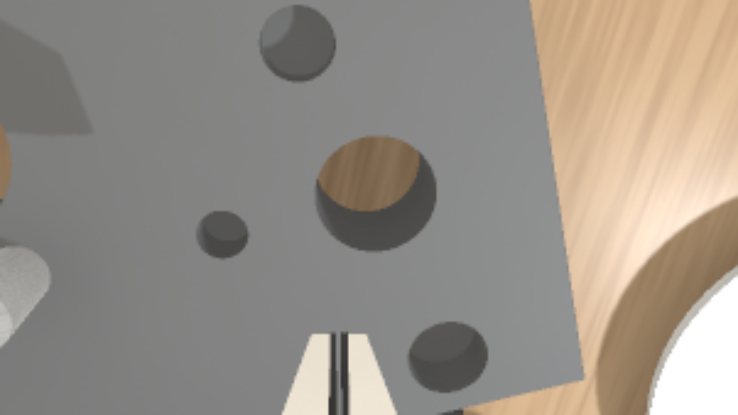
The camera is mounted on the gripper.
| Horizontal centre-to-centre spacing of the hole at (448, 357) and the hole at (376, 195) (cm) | 6.0 |
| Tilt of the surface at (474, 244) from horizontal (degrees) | 0 |
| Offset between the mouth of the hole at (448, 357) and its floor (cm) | 1.7 |
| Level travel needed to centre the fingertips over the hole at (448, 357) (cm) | 5.5 |
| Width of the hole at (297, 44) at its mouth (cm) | 2.1 |
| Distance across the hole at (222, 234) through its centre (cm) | 1.5 |
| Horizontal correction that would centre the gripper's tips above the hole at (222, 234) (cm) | 3.2 |
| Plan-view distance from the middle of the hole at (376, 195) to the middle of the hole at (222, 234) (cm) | 4.6 |
